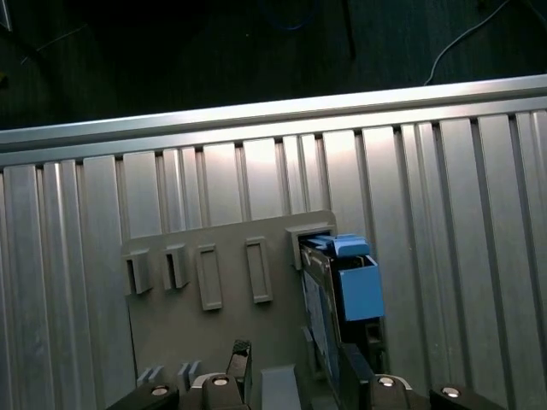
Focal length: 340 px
At what distance from the camera does the disk near (351,285) appear? Tell me briefly. Looks like 17.2 cm.
please estimate depth for the spot at (519,289)
Tell me briefly. Roughly 33.2 cm.
Distance from camera to the spot at (129,164): does it exceed 20 cm? Yes.
Can you see whether the spot at (518,44) or the spot at (448,113) is farther from the camera? Tell me briefly. Probably the spot at (518,44).
Guess how far the spot at (492,30) is from the lens. Tell me briefly. It's roughly 118.8 cm from the lens.
Depth estimate for the spot at (78,279), please. Tell me briefly. About 32.6 cm from the camera.
How far away does the spot at (202,336) sit from the point where this was shot? Tell me briefly. 32.0 cm.
